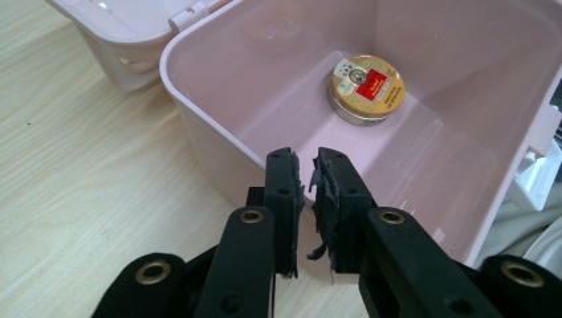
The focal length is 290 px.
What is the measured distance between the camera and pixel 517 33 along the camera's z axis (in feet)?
0.671

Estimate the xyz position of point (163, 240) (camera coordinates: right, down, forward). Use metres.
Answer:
(-0.089, 0.062, 0.218)

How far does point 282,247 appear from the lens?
0.080 meters

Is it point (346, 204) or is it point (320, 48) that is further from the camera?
point (320, 48)

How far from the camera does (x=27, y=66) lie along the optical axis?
268 millimetres

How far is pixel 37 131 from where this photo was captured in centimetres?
24.3

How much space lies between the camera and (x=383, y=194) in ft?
0.825

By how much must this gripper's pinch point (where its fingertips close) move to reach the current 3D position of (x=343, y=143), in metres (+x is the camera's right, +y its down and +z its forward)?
(0.049, -0.022, 0.155)

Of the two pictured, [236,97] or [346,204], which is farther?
[236,97]

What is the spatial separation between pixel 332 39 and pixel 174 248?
24.3 cm

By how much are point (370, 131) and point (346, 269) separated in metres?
0.215

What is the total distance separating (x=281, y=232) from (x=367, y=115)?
0.680 feet

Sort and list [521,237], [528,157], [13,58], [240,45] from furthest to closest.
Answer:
[521,237]
[13,58]
[240,45]
[528,157]

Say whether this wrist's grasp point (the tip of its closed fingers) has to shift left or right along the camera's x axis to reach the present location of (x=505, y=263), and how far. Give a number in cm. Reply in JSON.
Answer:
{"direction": "right", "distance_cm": 3.7}

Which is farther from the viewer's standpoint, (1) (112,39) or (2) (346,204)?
(1) (112,39)

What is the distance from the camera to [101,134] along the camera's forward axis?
0.814ft

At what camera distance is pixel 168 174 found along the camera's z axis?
0.789ft

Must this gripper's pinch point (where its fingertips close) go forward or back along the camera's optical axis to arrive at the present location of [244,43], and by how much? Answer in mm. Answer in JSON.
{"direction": "forward", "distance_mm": 67}

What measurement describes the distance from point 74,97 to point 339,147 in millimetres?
247

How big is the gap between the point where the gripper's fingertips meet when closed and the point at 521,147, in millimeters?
102

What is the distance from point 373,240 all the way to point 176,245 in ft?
0.610

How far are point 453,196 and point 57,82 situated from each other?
37.8cm

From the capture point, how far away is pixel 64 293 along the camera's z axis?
197mm

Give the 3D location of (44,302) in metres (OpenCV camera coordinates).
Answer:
(-0.160, 0.097, 0.193)

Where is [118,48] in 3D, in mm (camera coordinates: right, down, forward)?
(-85, -58, 149)

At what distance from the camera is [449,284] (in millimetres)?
52

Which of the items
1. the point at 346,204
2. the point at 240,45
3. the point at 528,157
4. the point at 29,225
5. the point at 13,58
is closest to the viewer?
the point at 346,204
